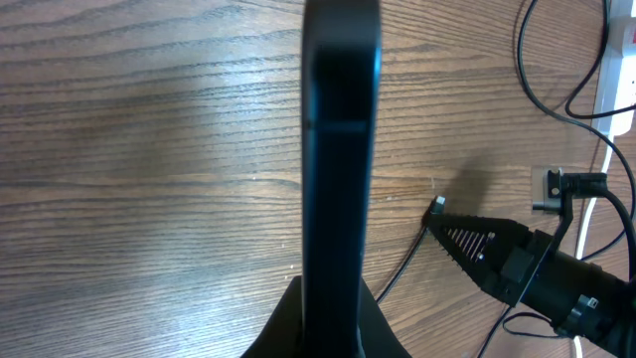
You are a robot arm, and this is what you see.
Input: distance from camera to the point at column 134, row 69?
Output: About 20.5 cm
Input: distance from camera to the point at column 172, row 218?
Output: About 23.3 cm
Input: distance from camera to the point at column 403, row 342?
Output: About 37.3 cm
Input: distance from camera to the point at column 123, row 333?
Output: About 23.4 cm
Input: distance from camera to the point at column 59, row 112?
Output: About 19.2 cm
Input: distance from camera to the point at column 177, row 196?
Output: About 23.2 cm
